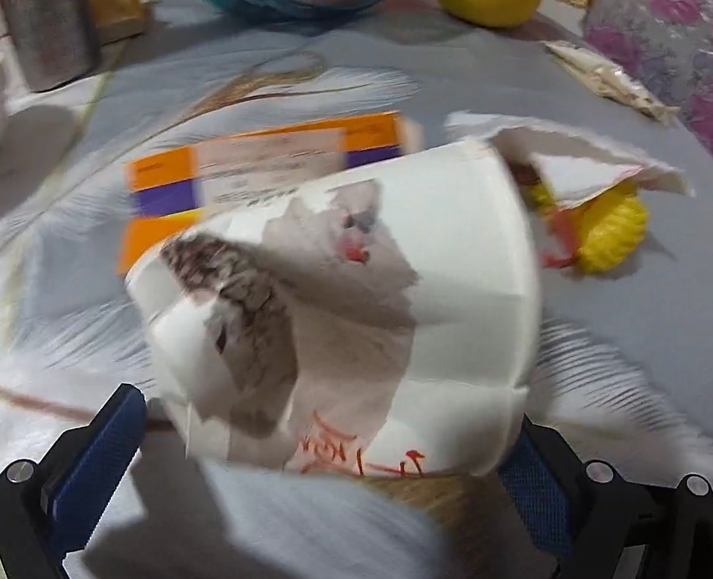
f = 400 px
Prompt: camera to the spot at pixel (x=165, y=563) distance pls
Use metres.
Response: 0.083

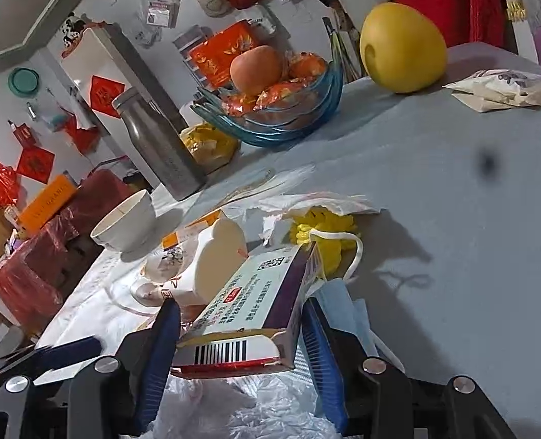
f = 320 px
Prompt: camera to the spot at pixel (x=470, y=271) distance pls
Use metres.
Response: 0.153

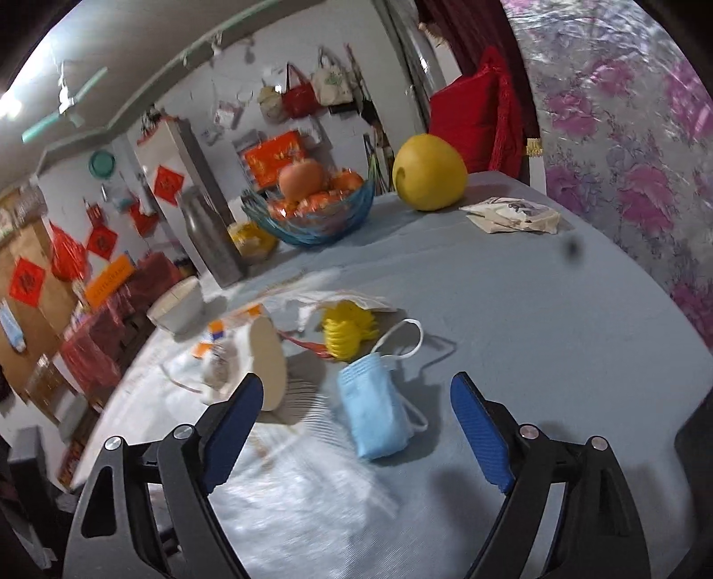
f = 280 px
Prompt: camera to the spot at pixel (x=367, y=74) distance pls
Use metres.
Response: 1.571

